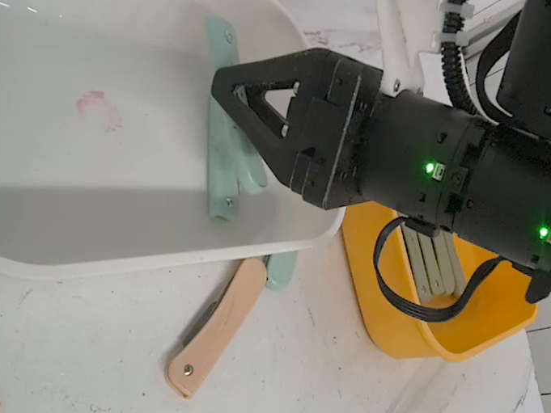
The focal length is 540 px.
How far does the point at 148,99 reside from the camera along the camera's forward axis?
355 mm

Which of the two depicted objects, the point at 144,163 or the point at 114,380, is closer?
the point at 114,380

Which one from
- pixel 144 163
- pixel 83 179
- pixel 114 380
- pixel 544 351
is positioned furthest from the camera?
pixel 544 351

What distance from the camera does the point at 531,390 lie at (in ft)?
2.042

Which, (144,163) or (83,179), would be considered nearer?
(83,179)

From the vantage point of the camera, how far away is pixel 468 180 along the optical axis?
0.238 meters

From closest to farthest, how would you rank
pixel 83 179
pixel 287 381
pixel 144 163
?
pixel 83 179 → pixel 144 163 → pixel 287 381

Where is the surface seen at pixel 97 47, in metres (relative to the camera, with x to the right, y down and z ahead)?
(-0.100, -0.086, 0.341)

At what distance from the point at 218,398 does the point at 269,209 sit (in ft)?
0.403

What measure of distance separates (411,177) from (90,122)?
185 mm

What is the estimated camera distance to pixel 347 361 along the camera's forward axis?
1.362ft

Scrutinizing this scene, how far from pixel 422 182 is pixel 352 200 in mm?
43

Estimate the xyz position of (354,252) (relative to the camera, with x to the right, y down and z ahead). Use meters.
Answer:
(0.067, 0.036, 0.435)

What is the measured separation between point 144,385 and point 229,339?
0.188 feet

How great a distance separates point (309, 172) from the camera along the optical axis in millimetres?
263

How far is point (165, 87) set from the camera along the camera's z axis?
0.365m

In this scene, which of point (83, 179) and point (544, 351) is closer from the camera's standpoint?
point (83, 179)

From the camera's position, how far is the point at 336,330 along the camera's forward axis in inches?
16.38

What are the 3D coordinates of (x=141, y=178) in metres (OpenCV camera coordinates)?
(-0.075, -0.015, 0.336)

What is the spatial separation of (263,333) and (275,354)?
0.65 inches

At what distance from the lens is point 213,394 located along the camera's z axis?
32.8cm

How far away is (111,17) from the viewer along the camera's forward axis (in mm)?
343

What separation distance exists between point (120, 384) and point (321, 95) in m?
0.174
